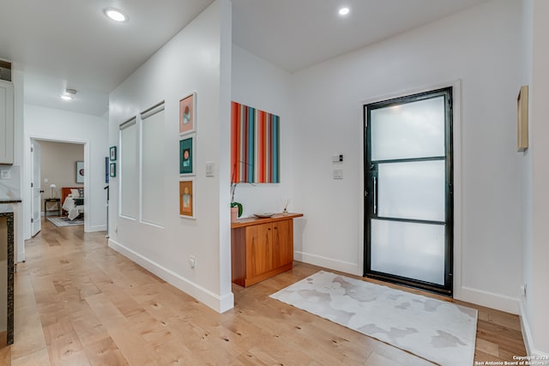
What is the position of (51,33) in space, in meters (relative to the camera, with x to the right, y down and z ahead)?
(-2.43, -1.63, 2.82)

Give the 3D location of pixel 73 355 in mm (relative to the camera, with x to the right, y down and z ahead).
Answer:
(-1310, 1123, 1686)

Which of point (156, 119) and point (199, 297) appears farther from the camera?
point (156, 119)

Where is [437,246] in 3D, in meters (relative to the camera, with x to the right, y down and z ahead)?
(1.68, 0.65, 2.66)

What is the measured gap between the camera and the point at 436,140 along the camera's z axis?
105 inches

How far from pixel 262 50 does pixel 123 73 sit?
2147 millimetres

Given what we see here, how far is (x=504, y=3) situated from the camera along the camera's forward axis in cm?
229

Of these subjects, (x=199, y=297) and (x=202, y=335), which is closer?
(x=202, y=335)

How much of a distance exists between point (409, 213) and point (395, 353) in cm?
156

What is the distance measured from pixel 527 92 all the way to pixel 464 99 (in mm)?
854

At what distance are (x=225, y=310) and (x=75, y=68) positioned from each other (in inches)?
152

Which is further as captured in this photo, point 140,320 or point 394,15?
point 394,15

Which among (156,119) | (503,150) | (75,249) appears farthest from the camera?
(75,249)

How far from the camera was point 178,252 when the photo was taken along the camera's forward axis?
2814 millimetres

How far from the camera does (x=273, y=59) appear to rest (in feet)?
11.6

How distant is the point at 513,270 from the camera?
2230mm

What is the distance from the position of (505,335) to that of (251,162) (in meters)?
2.82

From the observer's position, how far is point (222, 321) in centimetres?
211

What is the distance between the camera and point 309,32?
288cm

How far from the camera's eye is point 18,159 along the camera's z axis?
3639 mm

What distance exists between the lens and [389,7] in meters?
2.46

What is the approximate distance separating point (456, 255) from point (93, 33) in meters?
4.41

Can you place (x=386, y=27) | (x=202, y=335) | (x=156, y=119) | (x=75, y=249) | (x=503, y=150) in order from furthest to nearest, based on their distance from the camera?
(x=75, y=249)
(x=156, y=119)
(x=386, y=27)
(x=503, y=150)
(x=202, y=335)
